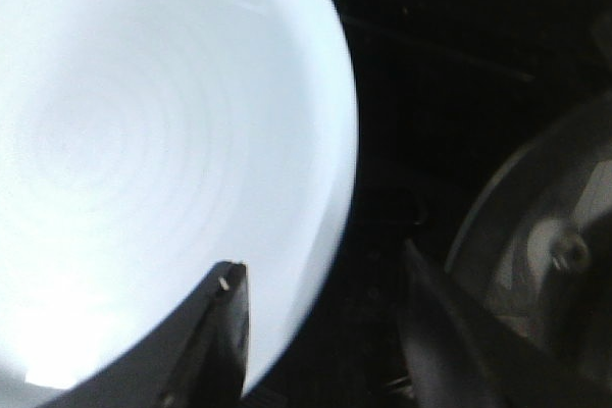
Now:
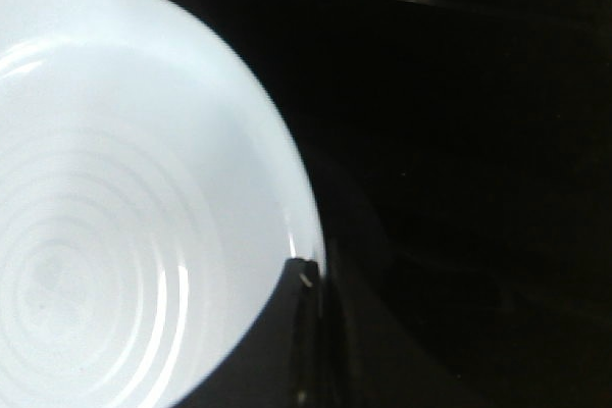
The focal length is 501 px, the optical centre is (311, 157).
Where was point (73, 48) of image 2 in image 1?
out of view
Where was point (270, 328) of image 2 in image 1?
on the gripper
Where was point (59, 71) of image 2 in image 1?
out of view
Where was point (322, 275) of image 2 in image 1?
on the gripper
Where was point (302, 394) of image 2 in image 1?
on the gripper
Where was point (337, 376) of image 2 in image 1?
on the gripper
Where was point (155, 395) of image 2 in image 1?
out of view
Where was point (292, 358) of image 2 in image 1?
on the gripper
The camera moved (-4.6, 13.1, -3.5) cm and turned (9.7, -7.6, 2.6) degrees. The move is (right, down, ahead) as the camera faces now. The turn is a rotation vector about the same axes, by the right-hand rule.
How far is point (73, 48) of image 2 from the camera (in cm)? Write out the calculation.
In image 1: out of view, so can't triangulate
Depth by eye ≈ 15.3 cm
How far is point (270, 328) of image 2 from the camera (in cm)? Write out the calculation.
In image 1: it moves with the camera, so can't triangulate
Depth by eye ≈ 8.3 cm
